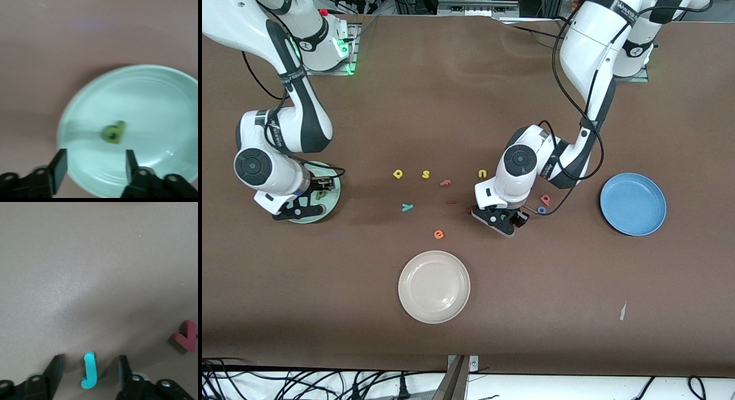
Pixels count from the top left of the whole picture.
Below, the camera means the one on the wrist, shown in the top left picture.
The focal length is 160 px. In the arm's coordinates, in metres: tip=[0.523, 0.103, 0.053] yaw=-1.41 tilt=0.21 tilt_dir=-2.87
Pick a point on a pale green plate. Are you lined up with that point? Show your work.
Pale green plate: at (173, 103)
Spot straight below the gripper: (98, 132)
Gap right in the image ~ 0.095 m
Gap up in the image ~ 0.038 m
Image right, in the arm's axes = (cos(yaw), sin(yaw)) = (cos(-1.41), sin(-1.41)) = (0.160, -0.987)
Image up, in the arm's axes = (-sin(yaw), cos(yaw)) = (0.987, 0.160)
Move = gap right * image right + gap up * image up = 0.095 * (0.160, -0.987) + 0.038 * (0.987, 0.160) = (0.053, -0.088) m
Goal = tip + move = (0.523, 0.103) + (0.053, -0.088) = (0.576, 0.015) m
Distance to move = sqrt(0.053**2 + (-0.088)**2) = 0.103 m
Lined up (within 0.02 m)? 0.103 >= 0.02, so no
